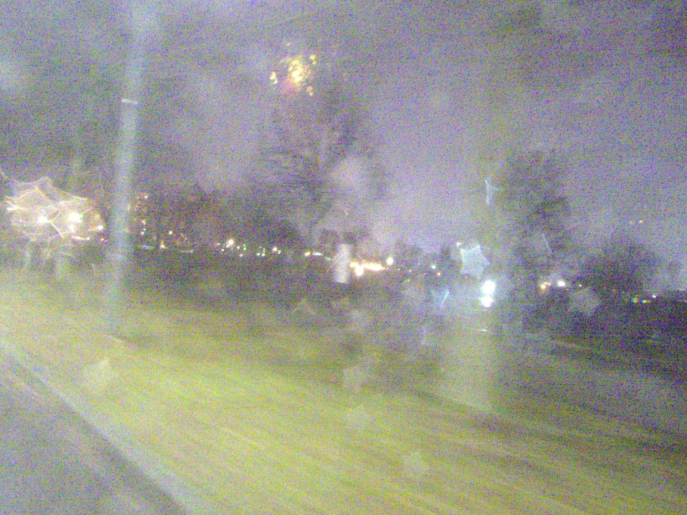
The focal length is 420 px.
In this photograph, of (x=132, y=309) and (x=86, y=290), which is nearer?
(x=132, y=309)

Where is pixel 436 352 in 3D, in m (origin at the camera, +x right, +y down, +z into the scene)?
(1.67, 1.65, 7.53)

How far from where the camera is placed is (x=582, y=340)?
1139cm

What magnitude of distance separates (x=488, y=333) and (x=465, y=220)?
3.36 ft

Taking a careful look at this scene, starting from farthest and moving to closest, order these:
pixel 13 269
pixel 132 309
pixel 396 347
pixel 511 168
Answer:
pixel 13 269 > pixel 132 309 > pixel 396 347 > pixel 511 168

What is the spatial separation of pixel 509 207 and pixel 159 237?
6424cm

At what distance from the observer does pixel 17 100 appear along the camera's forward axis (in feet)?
32.3

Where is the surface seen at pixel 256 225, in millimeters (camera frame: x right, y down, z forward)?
(-10161, -3518, 50090)

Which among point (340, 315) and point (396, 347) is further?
point (340, 315)

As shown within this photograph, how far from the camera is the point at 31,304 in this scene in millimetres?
8462

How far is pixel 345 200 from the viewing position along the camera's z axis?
56.8ft

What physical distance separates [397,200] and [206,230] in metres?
42.4

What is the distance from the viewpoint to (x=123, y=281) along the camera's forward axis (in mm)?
6094

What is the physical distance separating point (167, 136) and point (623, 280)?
41.9 m

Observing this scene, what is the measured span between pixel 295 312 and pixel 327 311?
1170 millimetres

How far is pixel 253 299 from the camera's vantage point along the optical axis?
12.8m

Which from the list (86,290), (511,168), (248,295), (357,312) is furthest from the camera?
(248,295)

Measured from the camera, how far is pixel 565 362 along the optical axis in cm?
784

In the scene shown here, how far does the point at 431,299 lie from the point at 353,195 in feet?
24.9

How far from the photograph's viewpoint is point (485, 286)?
382cm

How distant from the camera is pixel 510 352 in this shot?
27.4 ft

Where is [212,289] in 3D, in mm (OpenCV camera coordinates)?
(-4538, 1080, 14901)

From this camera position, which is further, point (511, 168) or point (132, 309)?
point (132, 309)
